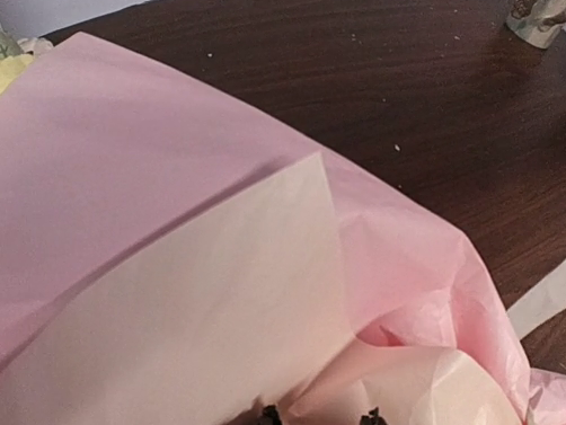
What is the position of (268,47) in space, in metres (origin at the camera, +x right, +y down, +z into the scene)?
(-0.015, -0.149, 0.323)

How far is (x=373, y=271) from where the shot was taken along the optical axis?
0.107m

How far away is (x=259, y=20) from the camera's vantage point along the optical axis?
34.9 cm

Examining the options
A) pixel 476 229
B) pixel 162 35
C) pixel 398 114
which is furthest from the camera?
pixel 162 35

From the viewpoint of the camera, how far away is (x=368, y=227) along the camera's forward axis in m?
0.101

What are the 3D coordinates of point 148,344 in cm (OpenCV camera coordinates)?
(-2.7, 2.6, 6.9)

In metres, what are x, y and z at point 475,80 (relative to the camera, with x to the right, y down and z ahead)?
(0.190, -0.137, 0.333)

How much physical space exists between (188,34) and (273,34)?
8.0 centimetres

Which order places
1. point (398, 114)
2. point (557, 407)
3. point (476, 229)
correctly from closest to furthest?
point (557, 407) < point (476, 229) < point (398, 114)

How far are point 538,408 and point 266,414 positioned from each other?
0.112m

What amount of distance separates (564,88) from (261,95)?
376 millimetres

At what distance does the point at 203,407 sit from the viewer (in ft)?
0.252

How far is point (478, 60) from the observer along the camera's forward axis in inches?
14.09

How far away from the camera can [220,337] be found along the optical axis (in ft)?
0.261

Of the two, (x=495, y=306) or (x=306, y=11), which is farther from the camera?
(x=306, y=11)

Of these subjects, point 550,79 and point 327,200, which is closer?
point 327,200

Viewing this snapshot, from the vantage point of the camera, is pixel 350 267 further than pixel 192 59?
No

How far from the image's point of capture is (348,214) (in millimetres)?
97

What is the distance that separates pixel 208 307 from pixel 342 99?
24.8 cm

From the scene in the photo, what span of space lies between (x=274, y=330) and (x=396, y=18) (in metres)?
0.408

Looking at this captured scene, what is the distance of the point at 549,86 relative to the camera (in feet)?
1.176

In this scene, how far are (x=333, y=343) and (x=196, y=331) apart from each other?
0.149ft

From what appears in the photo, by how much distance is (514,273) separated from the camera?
0.219 m
